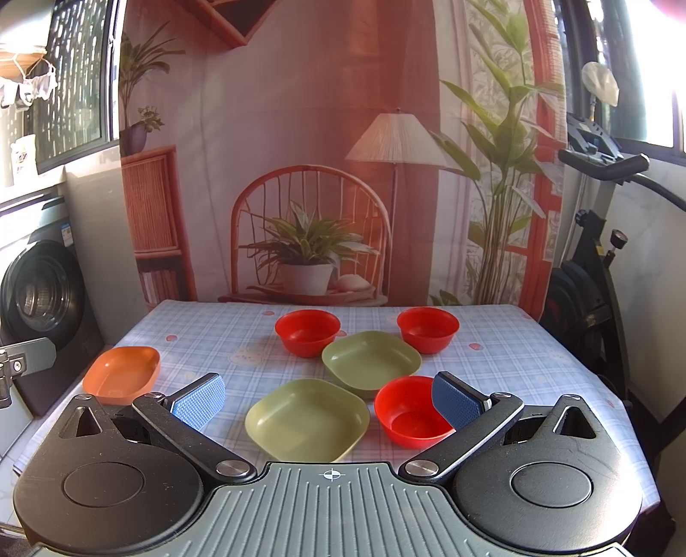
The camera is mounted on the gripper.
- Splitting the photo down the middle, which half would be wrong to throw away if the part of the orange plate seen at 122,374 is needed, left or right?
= left
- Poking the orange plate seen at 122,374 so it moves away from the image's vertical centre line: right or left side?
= right
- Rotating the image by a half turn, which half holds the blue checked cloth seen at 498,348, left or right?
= left
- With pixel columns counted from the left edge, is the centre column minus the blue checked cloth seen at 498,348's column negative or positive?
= negative
